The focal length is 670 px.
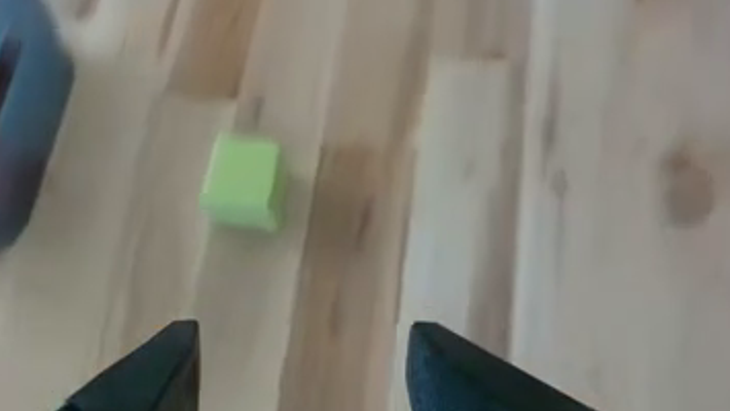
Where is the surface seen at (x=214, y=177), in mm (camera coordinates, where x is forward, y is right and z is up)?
(272, -63, 12)

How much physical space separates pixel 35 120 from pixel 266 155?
11.5 cm

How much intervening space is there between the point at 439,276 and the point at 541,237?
4.5cm

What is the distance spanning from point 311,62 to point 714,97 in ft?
0.568

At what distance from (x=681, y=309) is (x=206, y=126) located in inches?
8.39

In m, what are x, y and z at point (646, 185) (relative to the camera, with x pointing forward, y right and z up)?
(0.293, 0.112, 0.007)

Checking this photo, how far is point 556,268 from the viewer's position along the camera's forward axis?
0.921 feet

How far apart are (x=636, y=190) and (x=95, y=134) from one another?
0.801 ft

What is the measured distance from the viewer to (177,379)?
0.080m

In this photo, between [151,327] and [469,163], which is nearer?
[151,327]

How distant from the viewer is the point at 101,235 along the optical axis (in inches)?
11.55

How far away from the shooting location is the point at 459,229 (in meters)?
0.288

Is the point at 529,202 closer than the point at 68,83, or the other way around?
the point at 529,202

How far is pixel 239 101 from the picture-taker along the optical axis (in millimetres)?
318

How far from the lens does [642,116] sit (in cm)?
30.6

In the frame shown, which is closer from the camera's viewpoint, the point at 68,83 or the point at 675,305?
the point at 675,305

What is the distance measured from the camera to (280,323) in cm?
27.4

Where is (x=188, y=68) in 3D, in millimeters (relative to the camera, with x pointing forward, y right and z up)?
(327, -89, 68)

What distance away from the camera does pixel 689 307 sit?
0.273 meters

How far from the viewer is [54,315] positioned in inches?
10.97

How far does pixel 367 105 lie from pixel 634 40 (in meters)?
0.120
